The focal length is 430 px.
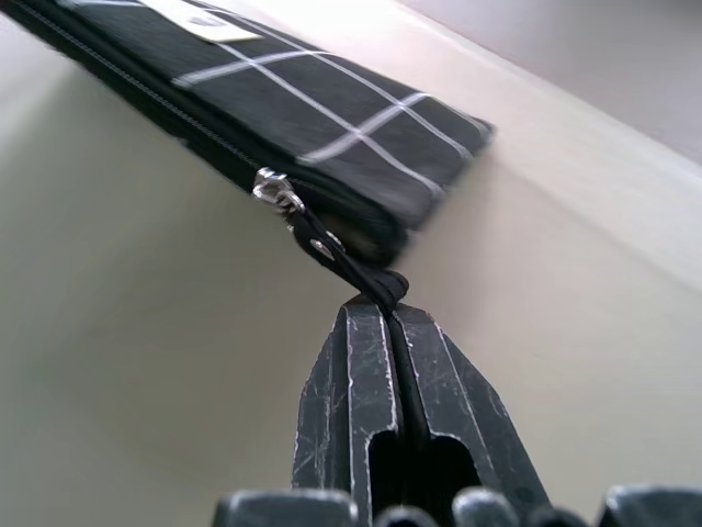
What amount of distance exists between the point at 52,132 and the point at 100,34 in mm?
111

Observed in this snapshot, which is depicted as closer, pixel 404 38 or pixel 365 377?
pixel 365 377

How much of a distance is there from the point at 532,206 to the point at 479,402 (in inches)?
5.58

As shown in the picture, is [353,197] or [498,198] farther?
[498,198]

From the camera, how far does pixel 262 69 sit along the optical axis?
13.5 cm

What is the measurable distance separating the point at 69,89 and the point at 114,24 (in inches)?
4.60

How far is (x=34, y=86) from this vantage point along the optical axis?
8.48 inches

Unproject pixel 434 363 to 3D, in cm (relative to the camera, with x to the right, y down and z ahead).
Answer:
(1.4, 1.6, 6.9)

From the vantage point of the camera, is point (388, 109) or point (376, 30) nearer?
point (388, 109)

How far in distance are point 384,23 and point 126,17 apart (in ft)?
0.488

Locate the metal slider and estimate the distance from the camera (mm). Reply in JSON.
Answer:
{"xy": [271, 191], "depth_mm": 104}

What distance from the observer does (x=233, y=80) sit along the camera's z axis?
0.122 m

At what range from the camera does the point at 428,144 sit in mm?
143

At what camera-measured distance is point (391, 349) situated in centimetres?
7.2

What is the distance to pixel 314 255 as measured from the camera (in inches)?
3.99

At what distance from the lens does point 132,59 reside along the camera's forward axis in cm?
11.6

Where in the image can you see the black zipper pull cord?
[346, 268]

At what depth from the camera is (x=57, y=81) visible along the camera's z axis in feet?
0.709

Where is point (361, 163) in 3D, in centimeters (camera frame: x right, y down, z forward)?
(0.4, -2.6, 11.4)
